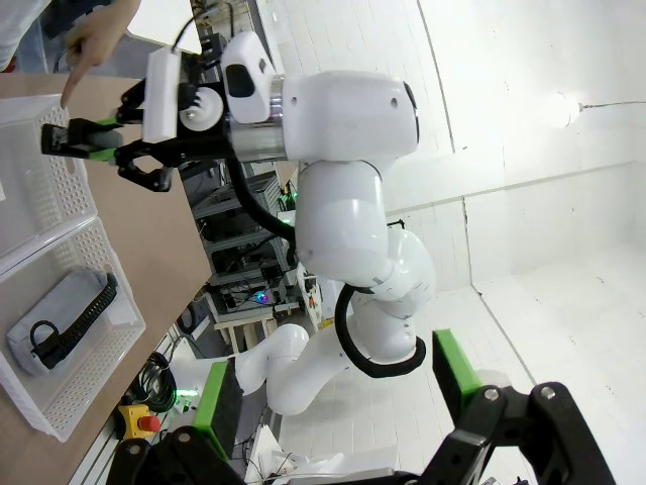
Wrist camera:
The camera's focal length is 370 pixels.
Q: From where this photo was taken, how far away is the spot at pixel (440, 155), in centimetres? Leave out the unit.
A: 356.1
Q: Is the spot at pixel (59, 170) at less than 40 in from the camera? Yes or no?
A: Yes.
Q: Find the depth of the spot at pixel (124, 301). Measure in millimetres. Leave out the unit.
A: 567
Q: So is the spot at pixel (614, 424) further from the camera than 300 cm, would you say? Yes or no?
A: No.
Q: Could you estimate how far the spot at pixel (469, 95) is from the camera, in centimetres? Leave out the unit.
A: 327.4
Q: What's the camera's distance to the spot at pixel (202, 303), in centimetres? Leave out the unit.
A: 274.1
